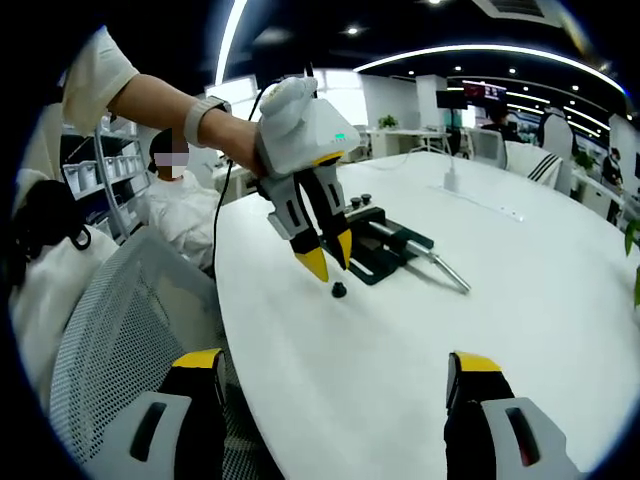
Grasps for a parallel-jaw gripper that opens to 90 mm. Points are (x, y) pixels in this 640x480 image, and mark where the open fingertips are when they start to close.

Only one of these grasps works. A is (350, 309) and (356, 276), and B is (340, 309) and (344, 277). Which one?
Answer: B

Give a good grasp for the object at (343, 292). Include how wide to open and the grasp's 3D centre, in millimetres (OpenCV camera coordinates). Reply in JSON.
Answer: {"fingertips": [[320, 283], [360, 300]], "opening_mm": 61, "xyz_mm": [11, 46, 257]}

